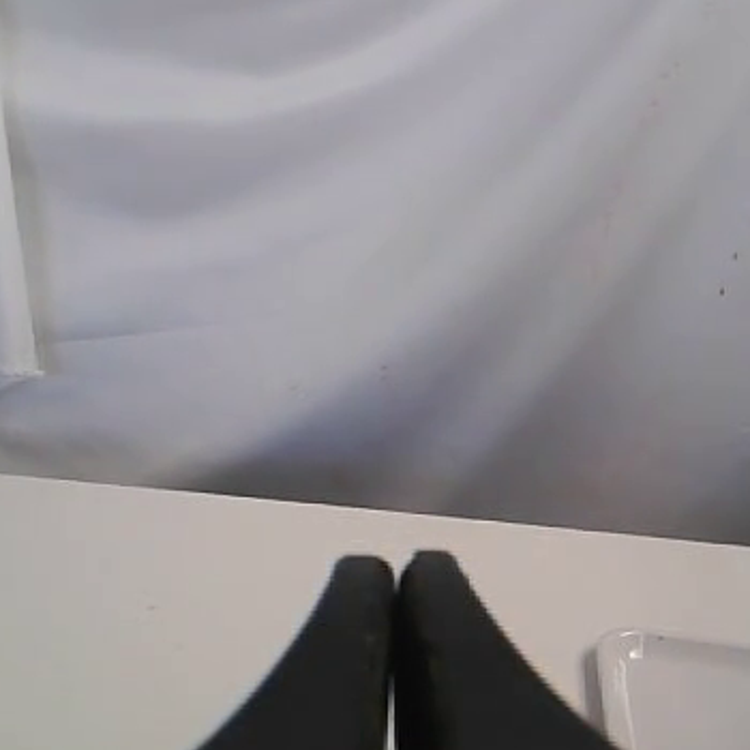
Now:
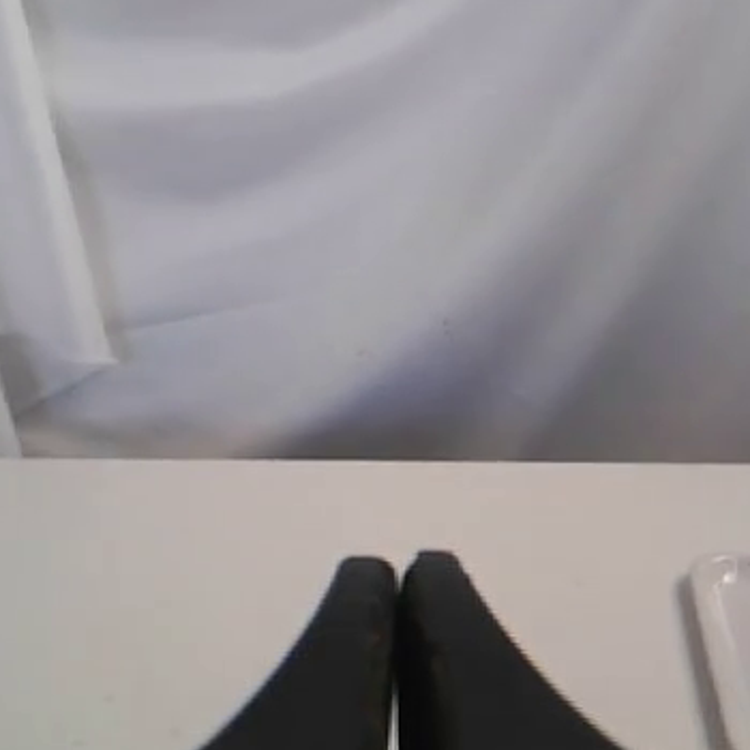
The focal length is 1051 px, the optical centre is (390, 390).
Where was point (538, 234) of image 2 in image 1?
[482, 290]
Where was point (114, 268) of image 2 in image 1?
[51, 279]
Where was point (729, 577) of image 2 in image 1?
[635, 653]
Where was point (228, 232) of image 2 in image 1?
[172, 255]
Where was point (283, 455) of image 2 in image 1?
[207, 488]
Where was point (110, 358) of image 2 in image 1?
[37, 370]
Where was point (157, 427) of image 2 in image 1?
[78, 444]
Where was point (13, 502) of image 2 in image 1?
out of view
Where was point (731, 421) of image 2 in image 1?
[653, 490]
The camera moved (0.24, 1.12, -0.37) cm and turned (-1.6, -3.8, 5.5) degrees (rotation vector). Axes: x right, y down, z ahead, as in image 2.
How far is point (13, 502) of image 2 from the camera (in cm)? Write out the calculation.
In image 1: out of view, so can't triangulate
Estimated depth ≈ 72.1 cm
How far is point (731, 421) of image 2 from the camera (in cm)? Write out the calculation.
In image 1: (653, 490)
Lens distortion: small
With the camera's turn undone = (653, 490) rotated by (1.6, 3.8, -5.5) degrees = (735, 433)
Shift in y = 433 - 421 = 12 px
Pixels from centre = 433 - 390 = 43 px
Depth = (focal length × move down - pixels from centre × move ahead) / shift = (1051 × 1.12 - 43 × (-0.37)) / 12 = (1177.12 - (-15.91)) / 12 = 1193.03 / 12 = 99.4 cm
